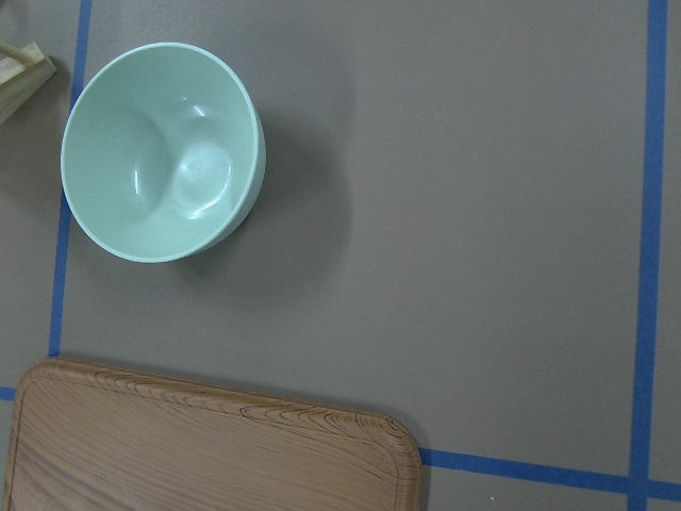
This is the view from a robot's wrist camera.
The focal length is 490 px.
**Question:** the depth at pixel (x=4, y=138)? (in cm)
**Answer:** Approx. 39.6cm.

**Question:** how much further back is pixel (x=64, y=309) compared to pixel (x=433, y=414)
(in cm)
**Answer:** Approx. 6.7cm.

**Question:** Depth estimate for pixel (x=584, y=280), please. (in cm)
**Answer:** Approx. 29.0cm.

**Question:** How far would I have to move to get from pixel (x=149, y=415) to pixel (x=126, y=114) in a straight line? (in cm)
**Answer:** Approx. 20.5cm.

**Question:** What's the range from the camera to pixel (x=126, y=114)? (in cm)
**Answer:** Approx. 33.4cm.

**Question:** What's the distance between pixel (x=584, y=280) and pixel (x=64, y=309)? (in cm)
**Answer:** Approx. 36.1cm.

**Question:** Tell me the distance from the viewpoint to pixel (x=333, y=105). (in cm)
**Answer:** Approx. 33.3cm.

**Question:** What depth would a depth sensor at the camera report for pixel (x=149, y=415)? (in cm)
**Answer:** Approx. 33.7cm.

